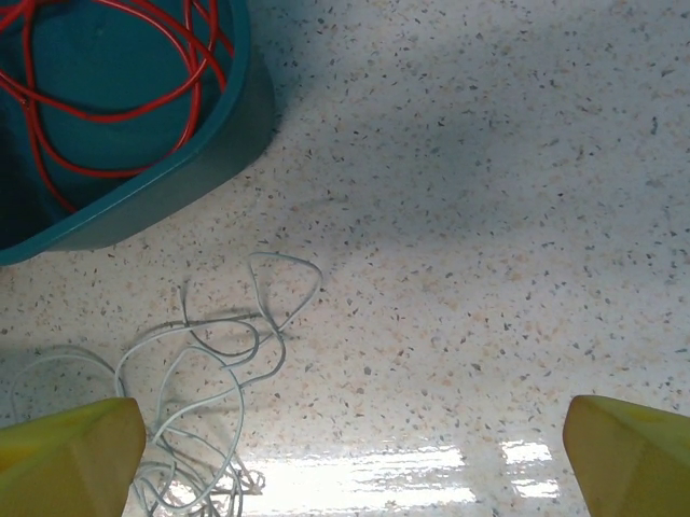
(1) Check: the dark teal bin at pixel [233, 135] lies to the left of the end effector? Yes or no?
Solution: yes
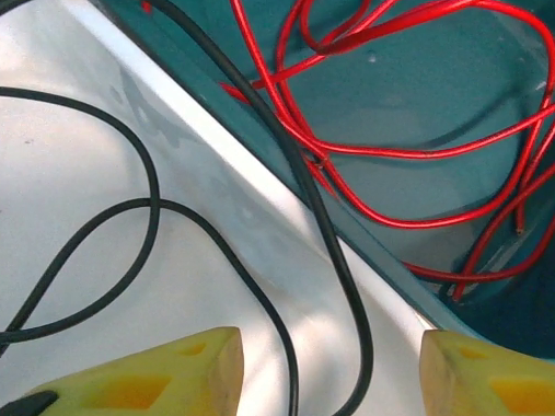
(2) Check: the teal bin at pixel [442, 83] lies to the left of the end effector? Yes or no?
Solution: no
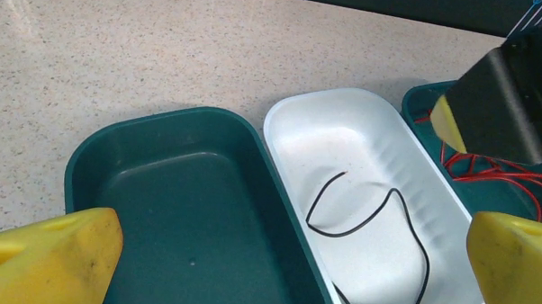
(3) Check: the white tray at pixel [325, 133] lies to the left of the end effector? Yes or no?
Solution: no
